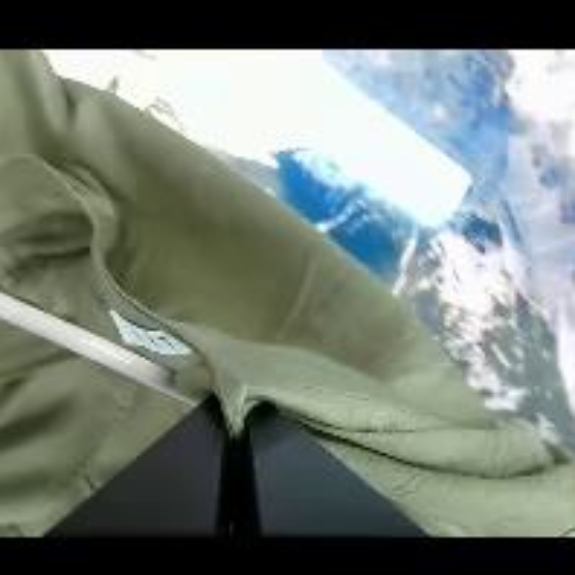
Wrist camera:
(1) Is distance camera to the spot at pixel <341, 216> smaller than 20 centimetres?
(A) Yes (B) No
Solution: (B)
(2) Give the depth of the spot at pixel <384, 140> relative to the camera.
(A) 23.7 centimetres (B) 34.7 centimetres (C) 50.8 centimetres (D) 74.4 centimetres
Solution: (C)
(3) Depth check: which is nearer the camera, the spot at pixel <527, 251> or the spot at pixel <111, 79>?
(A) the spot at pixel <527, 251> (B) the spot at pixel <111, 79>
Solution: (B)
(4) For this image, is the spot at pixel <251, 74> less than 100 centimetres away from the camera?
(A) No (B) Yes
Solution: (B)
